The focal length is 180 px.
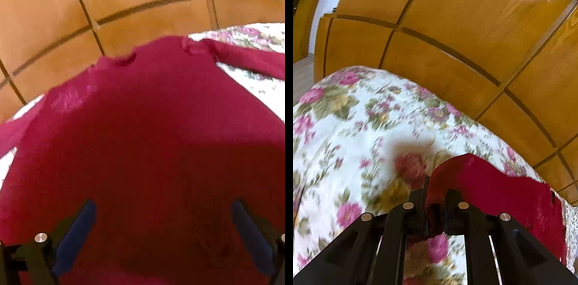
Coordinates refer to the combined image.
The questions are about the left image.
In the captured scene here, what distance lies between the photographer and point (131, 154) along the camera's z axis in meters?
0.171

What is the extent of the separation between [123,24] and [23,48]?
1.204ft

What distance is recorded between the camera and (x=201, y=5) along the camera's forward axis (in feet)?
1.464

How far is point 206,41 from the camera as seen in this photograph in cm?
30.5

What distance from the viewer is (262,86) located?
0.198m

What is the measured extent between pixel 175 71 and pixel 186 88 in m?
0.057

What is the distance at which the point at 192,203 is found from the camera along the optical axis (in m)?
0.118

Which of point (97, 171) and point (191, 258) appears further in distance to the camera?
point (97, 171)

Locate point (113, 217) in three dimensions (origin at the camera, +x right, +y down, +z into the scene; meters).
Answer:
(-0.024, 0.058, 0.133)

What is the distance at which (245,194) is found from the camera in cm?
10.6

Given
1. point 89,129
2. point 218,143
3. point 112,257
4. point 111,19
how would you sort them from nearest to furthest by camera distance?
point 112,257
point 218,143
point 89,129
point 111,19

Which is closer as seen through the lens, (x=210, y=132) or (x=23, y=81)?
(x=210, y=132)

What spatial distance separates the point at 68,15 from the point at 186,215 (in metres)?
0.628

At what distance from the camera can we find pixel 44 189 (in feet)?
0.606

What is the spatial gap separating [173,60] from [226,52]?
9.7 centimetres

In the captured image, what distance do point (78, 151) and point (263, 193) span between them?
0.188 metres

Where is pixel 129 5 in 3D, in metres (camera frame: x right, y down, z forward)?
(-0.054, -0.424, 0.448)

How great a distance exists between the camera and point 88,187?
16.3 cm

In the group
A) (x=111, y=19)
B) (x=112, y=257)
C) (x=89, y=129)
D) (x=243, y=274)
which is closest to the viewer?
(x=243, y=274)

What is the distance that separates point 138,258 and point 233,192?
0.261 feet

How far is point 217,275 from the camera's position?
79mm

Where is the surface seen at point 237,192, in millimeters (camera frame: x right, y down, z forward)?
(64, 35, 109)

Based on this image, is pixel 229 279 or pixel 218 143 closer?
pixel 229 279
